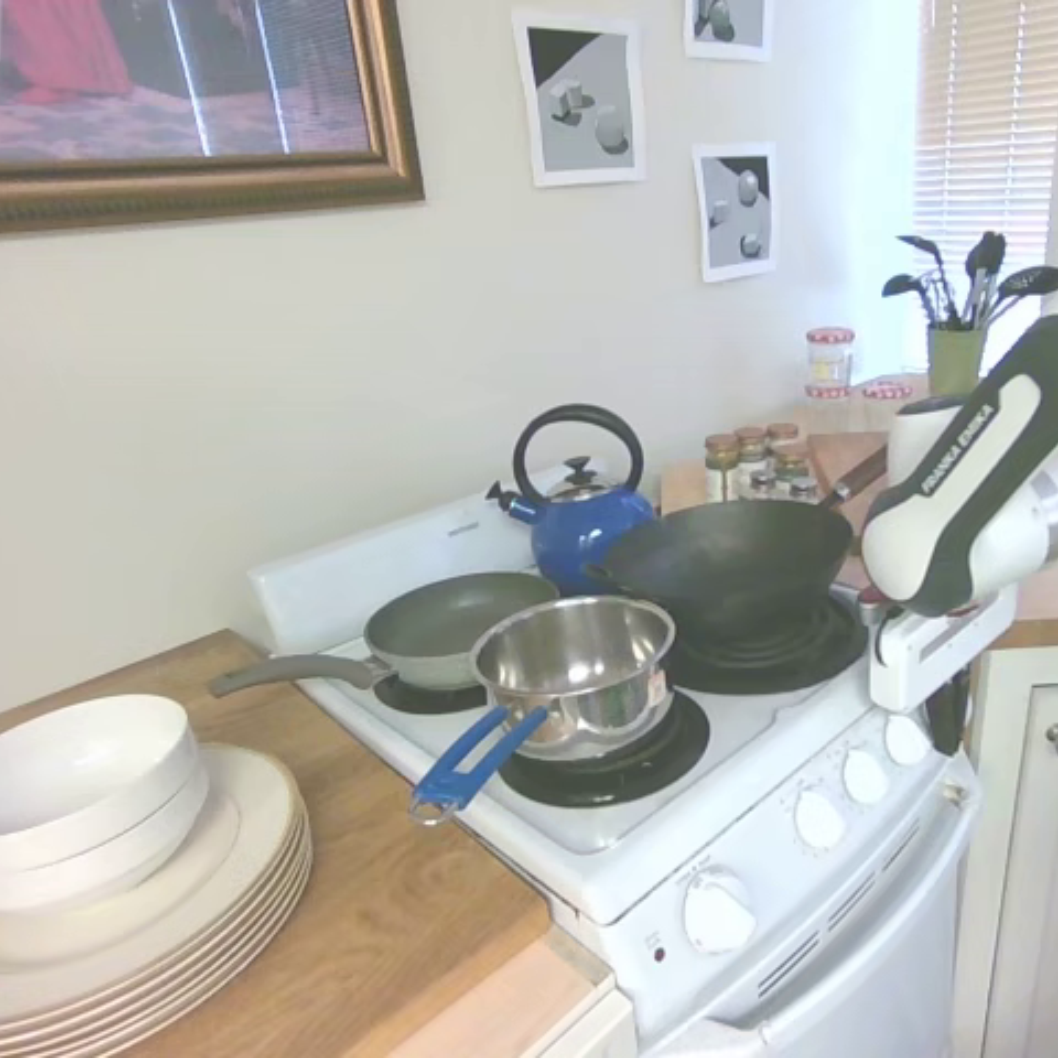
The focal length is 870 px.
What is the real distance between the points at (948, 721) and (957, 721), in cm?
1.7
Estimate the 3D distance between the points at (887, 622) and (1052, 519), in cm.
16.3
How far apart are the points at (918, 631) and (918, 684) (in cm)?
5.0
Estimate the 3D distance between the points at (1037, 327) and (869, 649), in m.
0.330
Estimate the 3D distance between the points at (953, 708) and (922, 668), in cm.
9.2
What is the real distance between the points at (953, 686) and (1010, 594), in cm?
10.8
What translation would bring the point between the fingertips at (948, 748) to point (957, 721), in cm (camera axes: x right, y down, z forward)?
0.1, -3.0, -2.1
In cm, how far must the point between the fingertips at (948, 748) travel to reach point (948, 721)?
4.7
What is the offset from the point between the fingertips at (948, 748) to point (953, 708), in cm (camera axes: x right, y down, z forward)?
-0.6, -4.5, -3.1
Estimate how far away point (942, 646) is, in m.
0.766
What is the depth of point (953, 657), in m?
0.781
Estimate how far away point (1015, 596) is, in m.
0.832
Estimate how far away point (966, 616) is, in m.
0.760
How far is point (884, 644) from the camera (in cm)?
73.0
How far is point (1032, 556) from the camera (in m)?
0.624
